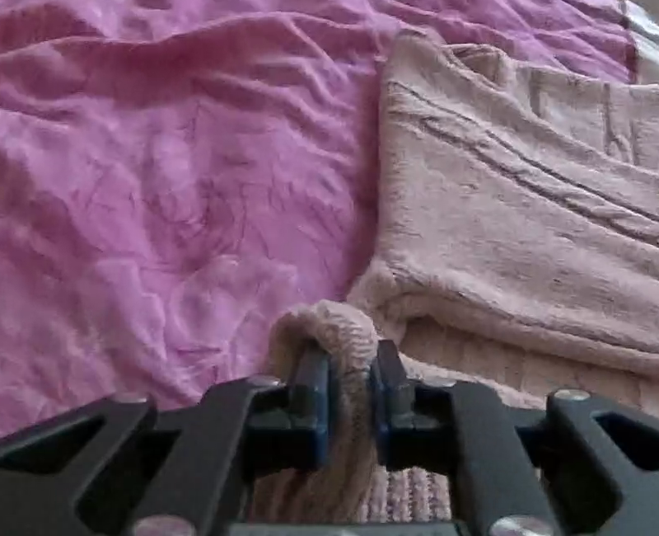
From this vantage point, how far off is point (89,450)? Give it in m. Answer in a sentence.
The distance from the camera to point (89,450) is 0.08 metres.

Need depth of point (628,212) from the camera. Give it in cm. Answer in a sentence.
The range from the camera to point (628,212) is 26 centimetres.

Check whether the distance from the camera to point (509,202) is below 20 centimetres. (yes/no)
no

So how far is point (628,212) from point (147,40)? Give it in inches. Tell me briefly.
Straight-line distance, point (628,212) to point (147,40): 10 inches.

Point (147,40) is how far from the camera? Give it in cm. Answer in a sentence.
From the lens, point (147,40) is about 29 centimetres away.

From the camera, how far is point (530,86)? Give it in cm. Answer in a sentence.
In camera coordinates, point (530,86) has a depth of 33 centimetres.

